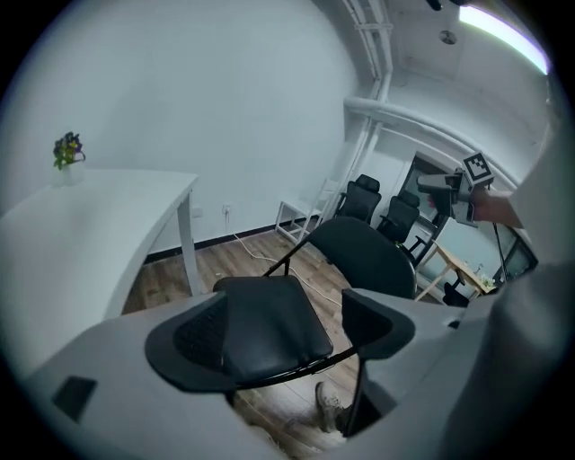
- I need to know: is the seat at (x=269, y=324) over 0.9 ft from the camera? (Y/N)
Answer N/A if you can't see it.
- Y
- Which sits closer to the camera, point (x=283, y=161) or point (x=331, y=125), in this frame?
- point (x=283, y=161)
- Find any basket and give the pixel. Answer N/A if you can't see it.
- N/A
